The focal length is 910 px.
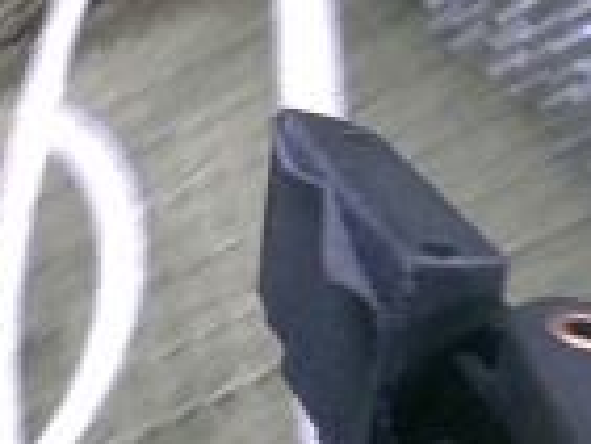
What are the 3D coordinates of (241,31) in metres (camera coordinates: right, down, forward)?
(-0.022, -0.074, 0.359)

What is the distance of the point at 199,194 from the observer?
1.016ft

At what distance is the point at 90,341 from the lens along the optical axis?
27.5 cm

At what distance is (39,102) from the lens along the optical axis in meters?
0.342

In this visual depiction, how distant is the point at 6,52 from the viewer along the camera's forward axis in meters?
0.353

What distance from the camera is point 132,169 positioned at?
12.54 inches

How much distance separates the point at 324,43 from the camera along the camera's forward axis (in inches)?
13.73

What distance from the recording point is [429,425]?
0.090m

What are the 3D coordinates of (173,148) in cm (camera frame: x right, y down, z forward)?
(-4.3, -2.6, 32.4)

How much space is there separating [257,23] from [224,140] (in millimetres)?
61

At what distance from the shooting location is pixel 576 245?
28.9cm

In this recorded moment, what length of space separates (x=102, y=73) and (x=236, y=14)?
0.058 metres

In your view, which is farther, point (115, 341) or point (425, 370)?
point (115, 341)

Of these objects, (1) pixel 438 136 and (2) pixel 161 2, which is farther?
(2) pixel 161 2

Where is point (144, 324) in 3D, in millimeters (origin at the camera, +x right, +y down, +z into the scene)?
(-46, 32, 279)

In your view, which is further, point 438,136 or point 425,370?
point 438,136

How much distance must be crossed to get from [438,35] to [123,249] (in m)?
0.136

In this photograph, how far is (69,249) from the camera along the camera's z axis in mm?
298

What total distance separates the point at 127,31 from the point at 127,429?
17.4 centimetres

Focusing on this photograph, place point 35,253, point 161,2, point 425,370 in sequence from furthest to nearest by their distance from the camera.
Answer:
1. point 161,2
2. point 35,253
3. point 425,370

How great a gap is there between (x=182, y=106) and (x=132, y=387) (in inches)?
4.55

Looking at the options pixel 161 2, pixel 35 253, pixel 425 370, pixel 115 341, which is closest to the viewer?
pixel 425 370

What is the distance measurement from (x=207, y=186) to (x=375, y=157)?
0.211 meters
